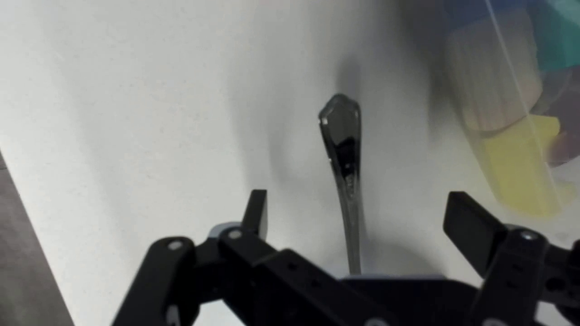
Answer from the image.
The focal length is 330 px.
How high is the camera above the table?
~17.9cm
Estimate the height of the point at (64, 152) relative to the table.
~0.0cm
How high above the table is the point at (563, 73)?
~1.8cm
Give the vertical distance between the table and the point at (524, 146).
~2.1cm
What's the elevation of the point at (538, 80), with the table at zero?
~1.5cm
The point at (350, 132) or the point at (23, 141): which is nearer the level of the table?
the point at (23, 141)
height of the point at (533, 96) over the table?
~1.6cm
